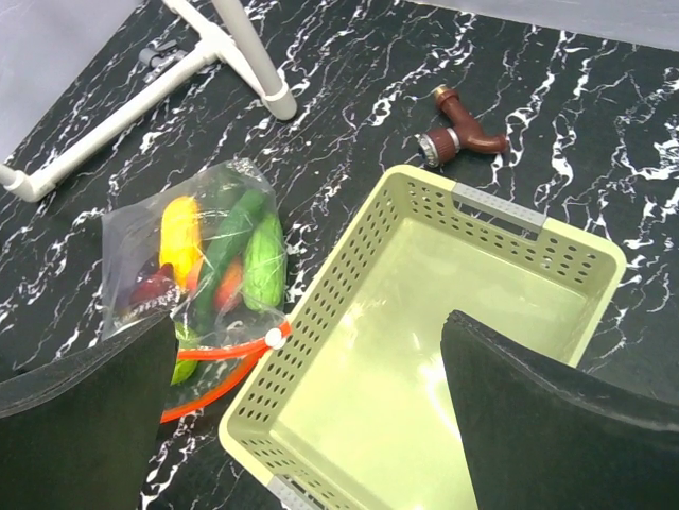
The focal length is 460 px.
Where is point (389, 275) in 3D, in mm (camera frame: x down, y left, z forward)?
(21, -51, 480)

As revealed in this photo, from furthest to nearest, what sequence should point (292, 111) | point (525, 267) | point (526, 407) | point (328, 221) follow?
point (292, 111), point (328, 221), point (525, 267), point (526, 407)

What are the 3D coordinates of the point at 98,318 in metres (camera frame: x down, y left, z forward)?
(0.079, 0.304, 0.560)

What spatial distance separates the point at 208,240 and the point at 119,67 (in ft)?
1.619

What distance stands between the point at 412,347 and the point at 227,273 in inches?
7.60

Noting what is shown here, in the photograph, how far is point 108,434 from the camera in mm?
96

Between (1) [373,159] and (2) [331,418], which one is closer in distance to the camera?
(2) [331,418]

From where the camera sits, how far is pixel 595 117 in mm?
498

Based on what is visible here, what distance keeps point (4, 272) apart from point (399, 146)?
58.6 cm

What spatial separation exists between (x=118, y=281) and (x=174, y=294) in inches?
2.91

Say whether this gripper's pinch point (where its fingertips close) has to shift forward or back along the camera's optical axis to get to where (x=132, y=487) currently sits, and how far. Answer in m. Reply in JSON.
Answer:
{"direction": "back", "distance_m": 0.040}

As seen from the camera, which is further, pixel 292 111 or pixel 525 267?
pixel 292 111

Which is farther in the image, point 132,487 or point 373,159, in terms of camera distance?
point 373,159

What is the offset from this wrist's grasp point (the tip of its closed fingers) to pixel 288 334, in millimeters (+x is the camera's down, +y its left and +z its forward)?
(45, 33, 234)

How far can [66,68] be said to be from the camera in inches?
31.01

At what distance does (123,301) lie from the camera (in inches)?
18.23

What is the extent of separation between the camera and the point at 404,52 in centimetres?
60.5

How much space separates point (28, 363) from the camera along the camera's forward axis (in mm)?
560

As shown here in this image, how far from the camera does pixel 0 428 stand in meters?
0.062

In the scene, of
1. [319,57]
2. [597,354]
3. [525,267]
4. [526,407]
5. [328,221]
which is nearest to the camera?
[526,407]

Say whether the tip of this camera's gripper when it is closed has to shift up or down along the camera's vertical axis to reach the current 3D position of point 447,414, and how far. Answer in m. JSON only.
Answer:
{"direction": "down", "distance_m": 0.122}

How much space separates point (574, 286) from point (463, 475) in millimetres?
192

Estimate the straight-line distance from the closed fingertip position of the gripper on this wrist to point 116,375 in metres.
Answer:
0.063

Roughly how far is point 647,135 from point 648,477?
516 millimetres

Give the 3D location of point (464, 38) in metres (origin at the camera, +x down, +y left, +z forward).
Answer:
(-0.272, -0.156, 0.589)

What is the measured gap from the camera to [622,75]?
1.674 feet

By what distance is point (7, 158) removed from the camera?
2.456 feet
